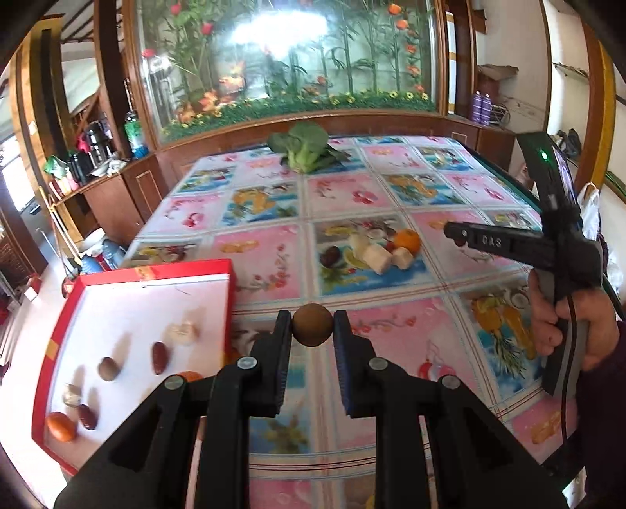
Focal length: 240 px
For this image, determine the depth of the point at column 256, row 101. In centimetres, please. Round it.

roughly 109 cm

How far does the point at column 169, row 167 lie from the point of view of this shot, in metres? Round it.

roughly 1.18 m

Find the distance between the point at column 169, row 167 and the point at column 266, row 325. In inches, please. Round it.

roughly 55 in

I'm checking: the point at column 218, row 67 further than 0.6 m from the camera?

yes

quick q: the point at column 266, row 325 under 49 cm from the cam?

yes

